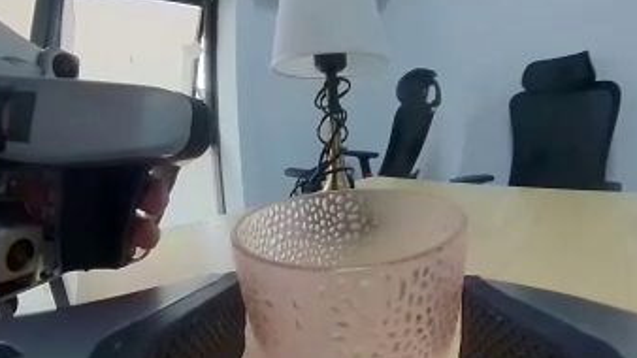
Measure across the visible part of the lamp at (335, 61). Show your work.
Real span ≈ 14.1 cm
Endpoints: (274, 55), (383, 67)
Span in pixels = √((383 - 274)² + (67 - 55)²) = 110 px
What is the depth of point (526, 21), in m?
1.219
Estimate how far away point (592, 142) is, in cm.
90.4
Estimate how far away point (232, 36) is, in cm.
133.3
